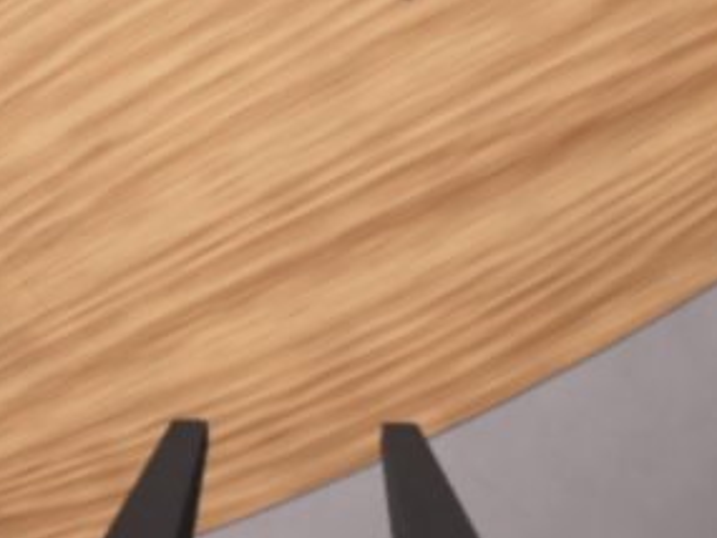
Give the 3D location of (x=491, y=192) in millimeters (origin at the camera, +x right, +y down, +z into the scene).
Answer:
(46, -26, 251)

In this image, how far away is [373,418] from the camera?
0.907ft

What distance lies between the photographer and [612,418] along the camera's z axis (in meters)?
0.287

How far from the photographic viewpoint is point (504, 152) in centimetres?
24.6

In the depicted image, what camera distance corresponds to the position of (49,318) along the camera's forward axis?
0.836ft

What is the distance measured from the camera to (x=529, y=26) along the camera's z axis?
0.764 ft

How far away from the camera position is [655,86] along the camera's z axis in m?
0.243

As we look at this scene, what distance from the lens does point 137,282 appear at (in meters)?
0.253

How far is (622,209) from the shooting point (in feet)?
0.842

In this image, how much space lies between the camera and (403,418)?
0.911 feet
